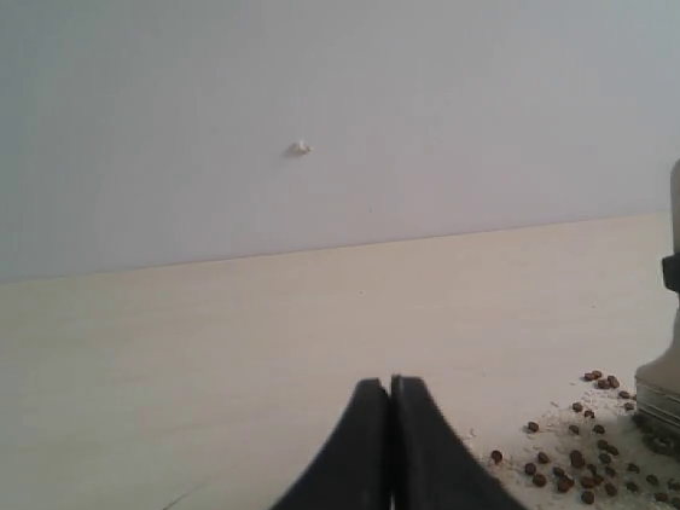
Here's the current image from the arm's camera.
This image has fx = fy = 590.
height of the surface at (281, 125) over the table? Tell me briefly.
The surface at (281, 125) is 5.9 in above the table.
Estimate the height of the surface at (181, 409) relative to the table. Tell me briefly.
The surface at (181, 409) is 0.0 in above the table.
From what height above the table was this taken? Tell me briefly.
The camera is 11.5 in above the table.
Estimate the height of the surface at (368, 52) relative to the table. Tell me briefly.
The surface at (368, 52) is 8.8 in above the table.
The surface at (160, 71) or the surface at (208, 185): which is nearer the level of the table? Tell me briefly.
Of the surface at (160, 71) and the surface at (208, 185), the surface at (208, 185) is lower.
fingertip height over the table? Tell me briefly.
The fingertips are 8.3 in off the table.
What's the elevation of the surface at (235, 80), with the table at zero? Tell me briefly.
Measured up from the table, the surface at (235, 80) is at 7.8 in.
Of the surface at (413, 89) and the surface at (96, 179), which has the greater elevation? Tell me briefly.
The one that's higher is the surface at (413, 89).
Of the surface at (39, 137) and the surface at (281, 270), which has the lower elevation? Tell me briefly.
The one that's lower is the surface at (281, 270).
